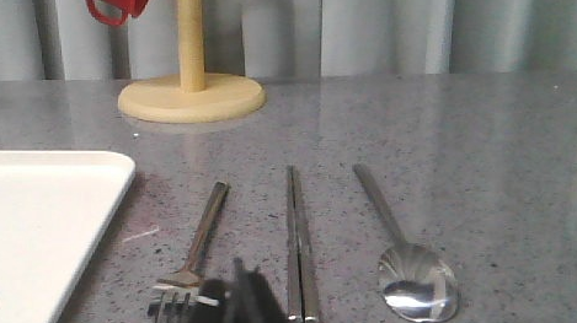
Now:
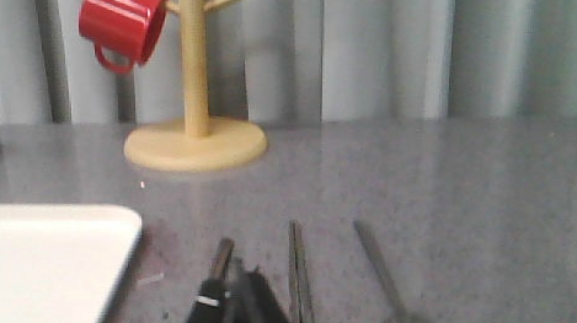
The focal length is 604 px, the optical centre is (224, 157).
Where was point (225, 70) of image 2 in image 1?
[222, 27]
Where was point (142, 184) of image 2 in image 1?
[135, 134]
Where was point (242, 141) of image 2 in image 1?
[240, 94]
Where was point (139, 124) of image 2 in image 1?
[134, 80]
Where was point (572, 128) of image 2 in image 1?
[576, 83]
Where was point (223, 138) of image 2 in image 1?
[219, 90]
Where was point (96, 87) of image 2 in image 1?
[89, 44]
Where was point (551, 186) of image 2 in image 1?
[556, 133]
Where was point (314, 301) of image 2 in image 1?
[312, 237]
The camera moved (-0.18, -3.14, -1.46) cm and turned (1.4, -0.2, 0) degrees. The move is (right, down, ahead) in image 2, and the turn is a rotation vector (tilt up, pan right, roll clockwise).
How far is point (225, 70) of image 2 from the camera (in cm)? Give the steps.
Same point in image 1: (222, 27)
Lens distortion: small
Without the rotation = (222, 27) rotated by (-1.4, 0.2, 0) degrees = (224, 42)
Disparity in y = 42 − 70 = -28 px
Pixels from centre = 42 − 157 = -115 px
Depth = (focal length × move down − pixels from centre × move ahead) ÷ disparity = (604 × (-3.14) − (-115) × (-1.46)) ÷ (-28) = (-1896.56 − 167.9) ÷ (-28) = -2064.46 ÷ (-28) = 73.7 cm
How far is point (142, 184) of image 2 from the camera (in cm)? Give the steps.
Same point in image 1: (135, 134)
Lens distortion: small
Without the rotation = (135, 134) rotated by (-1.4, 0.2, 0) degrees = (137, 149)
Disparity in y = 149 − 184 = -35 px
Pixels from centre = 149 − 157 = -8 px
Depth = (focal length × move down − pixels from centre × move ahead) ÷ disparity = (604 × (-3.14) − (-8) × (-1.46)) ÷ (-35) = (-1896.56 − 11.68) ÷ (-35) = -1908.24 ÷ (-35) = 54.5 cm
